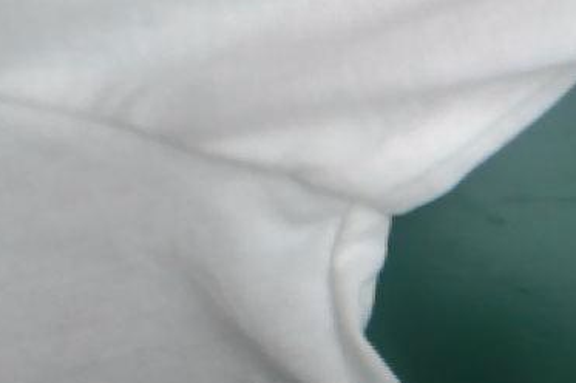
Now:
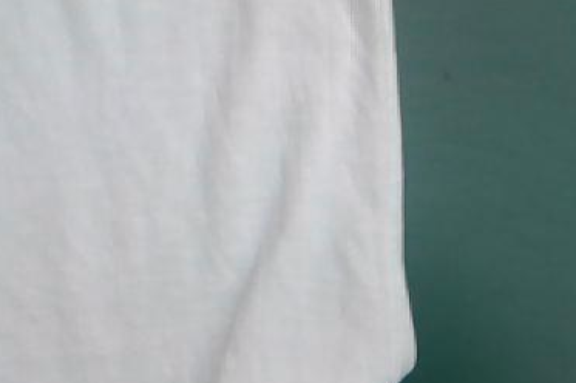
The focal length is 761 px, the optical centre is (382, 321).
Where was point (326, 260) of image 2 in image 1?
out of view
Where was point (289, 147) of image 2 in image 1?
out of view
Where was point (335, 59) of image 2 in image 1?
out of view
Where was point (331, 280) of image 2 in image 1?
out of view
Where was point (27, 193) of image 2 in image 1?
out of view
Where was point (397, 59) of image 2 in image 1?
out of view
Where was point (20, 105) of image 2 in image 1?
out of view
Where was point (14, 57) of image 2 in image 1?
out of view
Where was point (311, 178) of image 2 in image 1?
out of view
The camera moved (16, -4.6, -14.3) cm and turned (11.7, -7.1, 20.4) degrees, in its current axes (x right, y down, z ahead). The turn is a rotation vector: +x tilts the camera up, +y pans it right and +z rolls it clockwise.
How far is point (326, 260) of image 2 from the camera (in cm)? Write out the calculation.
Match in image 1: out of view, so can't triangulate
Estimated depth ≈ 24.9 cm
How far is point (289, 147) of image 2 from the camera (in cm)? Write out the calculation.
Match in image 1: out of view, so can't triangulate
Estimated depth ≈ 24.7 cm
